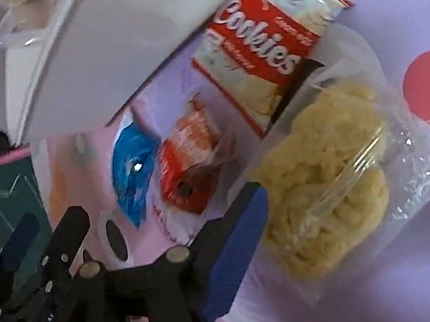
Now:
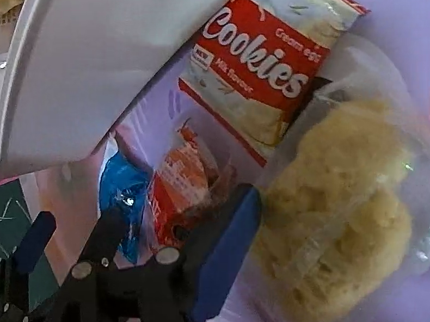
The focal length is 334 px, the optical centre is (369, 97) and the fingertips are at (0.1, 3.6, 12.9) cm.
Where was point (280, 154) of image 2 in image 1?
[278, 131]
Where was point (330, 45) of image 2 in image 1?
[320, 33]
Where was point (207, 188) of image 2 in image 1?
[210, 150]
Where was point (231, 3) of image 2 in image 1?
out of view
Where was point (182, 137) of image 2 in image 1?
[192, 107]
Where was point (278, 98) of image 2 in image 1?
[274, 74]
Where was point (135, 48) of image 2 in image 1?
[156, 28]
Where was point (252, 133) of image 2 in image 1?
[251, 103]
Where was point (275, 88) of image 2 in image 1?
[272, 66]
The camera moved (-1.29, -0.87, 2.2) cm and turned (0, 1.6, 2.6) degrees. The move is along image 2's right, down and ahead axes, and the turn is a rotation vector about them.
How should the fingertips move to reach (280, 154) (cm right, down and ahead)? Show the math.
Same point in image 1: (278, 131)
Lens distortion: too large to triangulate
Estimated depth ~ 12.7 cm
Right of the camera ~ -3.5 cm
Down from the camera ~ 2.3 cm
From the fingertips = (right, down, depth) - fingertips = (-3.5, 2.3, 12.7) - (0.1, 3.6, 12.9) = (-3.6, -1.3, -0.2) cm
Between the fingers? maybe
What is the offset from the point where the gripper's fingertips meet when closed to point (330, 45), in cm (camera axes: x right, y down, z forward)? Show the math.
Same point in image 1: (320, 33)
Lens distortion: small
Corrected for the turn = (320, 33) rotated by (0, -1.6, -2.6) degrees = (308, 35)
Parallax in x = 308 - 330 = -22 px
Pixels from centre = 308 - 369 = -61 px
Depth = (focal length * move right - pixels from centre * move ahead) / parallax = (334 * (-1.29) - (-61) * 2.2) / (-22) = (-430.86 - (-134.2)) / (-22) = -296.66 / (-22) = 13.5 cm
Right of the camera = (x - centre x) * depth / focal length = (330 - 369) * 13.5 / 334 = -1.6 cm
Down from the camera = (y - centre y) * depth / focal length = (45 - 97) * 13.5 / 334 = -2.1 cm
From the fingertips = (right, down, depth) - fingertips = (-1.6, -2.1, 13.5) - (0.1, 3.6, 12.9) = (-1.7, -5.7, 0.6) cm
Between the fingers? no
